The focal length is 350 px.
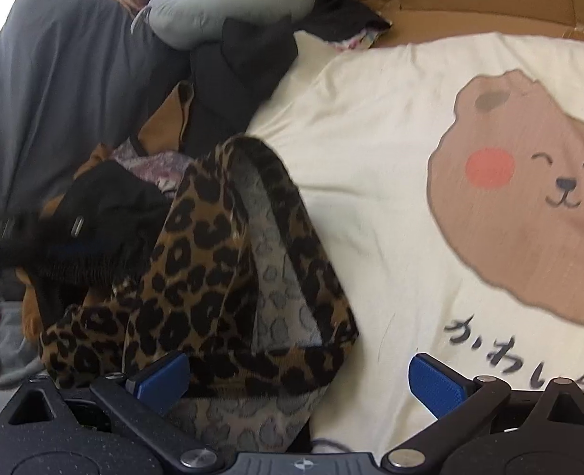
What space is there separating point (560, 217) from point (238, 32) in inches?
17.04

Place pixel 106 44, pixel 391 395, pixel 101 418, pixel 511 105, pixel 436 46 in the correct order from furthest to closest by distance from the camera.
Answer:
pixel 106 44, pixel 436 46, pixel 511 105, pixel 391 395, pixel 101 418

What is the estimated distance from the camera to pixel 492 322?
16.1 cm

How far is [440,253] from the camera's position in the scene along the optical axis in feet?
0.67

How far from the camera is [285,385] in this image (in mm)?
182

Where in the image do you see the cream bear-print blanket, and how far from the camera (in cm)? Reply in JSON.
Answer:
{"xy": [405, 149], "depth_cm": 26.7}

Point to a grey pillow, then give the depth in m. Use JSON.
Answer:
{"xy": [48, 87], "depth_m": 0.456}

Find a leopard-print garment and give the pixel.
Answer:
(234, 282)

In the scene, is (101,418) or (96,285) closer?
(101,418)

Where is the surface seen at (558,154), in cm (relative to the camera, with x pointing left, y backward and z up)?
(-17.3, -18.0, 6.0)

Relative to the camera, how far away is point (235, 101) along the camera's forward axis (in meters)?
0.40

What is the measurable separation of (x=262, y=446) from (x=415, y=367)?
0.11 m

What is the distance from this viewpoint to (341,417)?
0.593 feet

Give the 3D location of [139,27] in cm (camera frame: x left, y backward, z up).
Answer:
(26.2, -48.7, 36.4)

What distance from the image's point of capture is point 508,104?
0.23m

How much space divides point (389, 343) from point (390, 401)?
0.03 metres

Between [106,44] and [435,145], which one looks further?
[106,44]

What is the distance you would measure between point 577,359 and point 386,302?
118 millimetres

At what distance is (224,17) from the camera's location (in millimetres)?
417

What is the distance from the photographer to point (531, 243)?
0.17 meters
